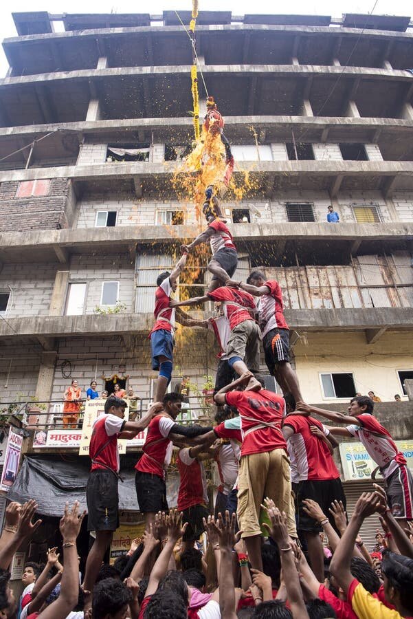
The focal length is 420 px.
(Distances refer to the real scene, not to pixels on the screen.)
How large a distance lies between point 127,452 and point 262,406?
8.45 metres

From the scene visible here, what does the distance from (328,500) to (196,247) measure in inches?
516

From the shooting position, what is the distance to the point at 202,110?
21.3 m

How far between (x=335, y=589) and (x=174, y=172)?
1755cm

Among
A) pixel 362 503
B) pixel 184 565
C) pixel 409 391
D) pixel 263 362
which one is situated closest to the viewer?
pixel 362 503

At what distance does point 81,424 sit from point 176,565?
8754 millimetres

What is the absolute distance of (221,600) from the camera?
264cm

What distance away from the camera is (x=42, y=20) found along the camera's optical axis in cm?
2231

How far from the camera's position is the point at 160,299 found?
7309 millimetres

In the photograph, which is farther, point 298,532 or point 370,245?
point 370,245

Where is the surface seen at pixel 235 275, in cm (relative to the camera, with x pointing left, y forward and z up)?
(-117, 1681, 138)

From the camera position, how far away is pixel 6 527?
9.59ft

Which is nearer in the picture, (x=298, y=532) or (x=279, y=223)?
(x=298, y=532)

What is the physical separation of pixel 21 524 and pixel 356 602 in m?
2.21

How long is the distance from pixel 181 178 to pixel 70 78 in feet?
26.4

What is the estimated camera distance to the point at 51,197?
17938mm

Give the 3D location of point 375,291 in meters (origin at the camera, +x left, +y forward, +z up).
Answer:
(-7.10, 17.44, 0.74)

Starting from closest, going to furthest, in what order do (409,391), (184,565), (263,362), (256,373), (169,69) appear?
1. (184,565)
2. (256,373)
3. (409,391)
4. (263,362)
5. (169,69)

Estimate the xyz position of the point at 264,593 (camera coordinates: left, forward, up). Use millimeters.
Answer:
(-410, 2912, -1988)

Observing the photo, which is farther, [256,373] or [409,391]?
[409,391]

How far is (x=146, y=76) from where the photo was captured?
2055 centimetres

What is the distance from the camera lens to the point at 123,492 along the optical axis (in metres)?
10.8

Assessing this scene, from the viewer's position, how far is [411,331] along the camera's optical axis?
55.7ft
